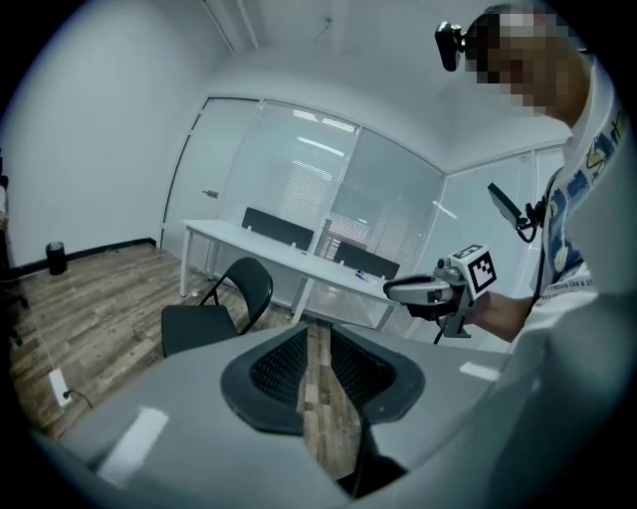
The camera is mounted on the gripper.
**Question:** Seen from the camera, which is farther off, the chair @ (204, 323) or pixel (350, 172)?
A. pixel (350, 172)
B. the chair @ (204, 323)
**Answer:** A.

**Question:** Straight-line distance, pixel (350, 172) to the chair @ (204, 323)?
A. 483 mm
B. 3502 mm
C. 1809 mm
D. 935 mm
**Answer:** C.

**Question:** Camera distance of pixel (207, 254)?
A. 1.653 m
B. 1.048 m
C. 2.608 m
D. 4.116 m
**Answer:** A.

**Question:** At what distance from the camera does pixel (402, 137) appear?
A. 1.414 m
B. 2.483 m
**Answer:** A.

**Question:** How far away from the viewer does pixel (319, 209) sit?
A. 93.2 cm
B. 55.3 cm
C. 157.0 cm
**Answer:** C.

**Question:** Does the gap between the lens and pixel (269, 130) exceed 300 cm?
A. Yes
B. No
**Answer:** B.

